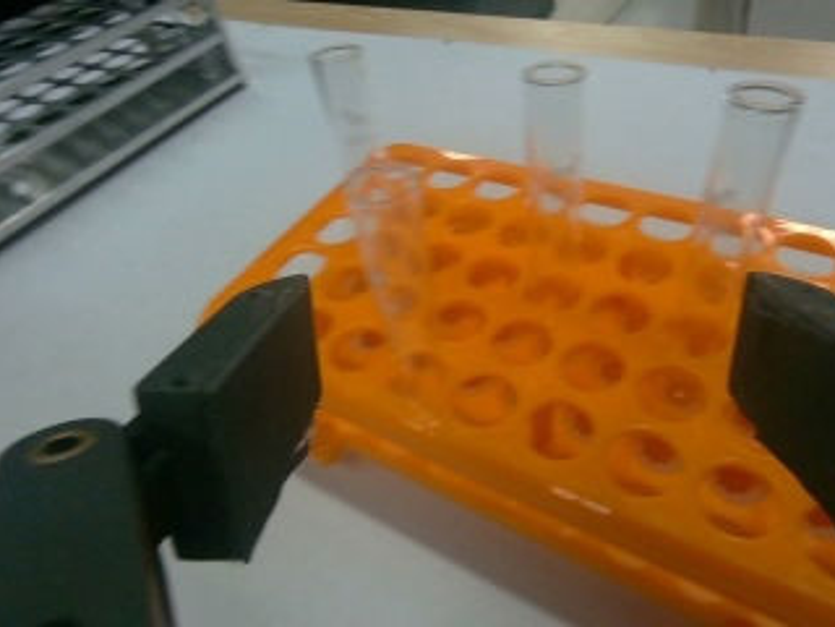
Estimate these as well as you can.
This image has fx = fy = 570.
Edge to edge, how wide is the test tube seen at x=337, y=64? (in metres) 0.015 metres
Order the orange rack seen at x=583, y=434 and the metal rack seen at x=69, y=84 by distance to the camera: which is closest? The orange rack
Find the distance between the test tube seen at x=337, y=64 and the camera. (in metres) 0.169 metres
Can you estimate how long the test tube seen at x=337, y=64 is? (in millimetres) 36 millimetres
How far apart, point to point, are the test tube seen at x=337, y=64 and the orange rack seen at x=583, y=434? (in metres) 0.129 metres
